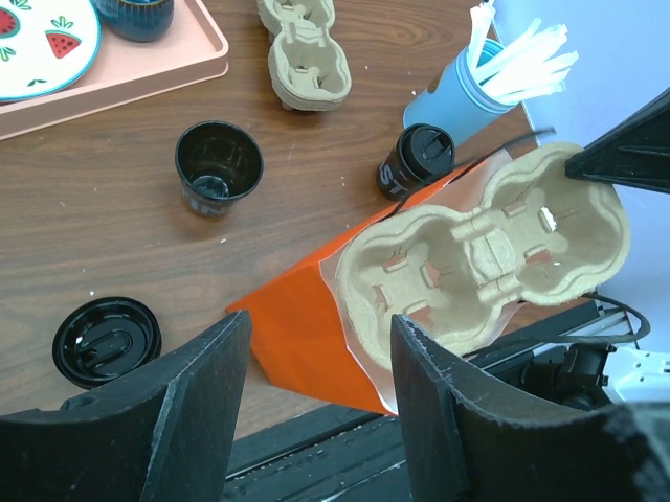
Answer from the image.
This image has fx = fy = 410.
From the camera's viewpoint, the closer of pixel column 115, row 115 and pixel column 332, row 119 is pixel column 115, row 115.
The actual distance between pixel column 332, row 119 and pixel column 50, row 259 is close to 40.6 centimetres.
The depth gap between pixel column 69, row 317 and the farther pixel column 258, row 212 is 14.6 centimetres.
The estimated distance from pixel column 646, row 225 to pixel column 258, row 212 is 68.3 centimetres.
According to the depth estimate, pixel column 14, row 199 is 42.1 centimetres from the camera.
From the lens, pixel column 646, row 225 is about 72.3 centimetres away.
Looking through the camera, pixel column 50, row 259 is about 42.1 centimetres away.
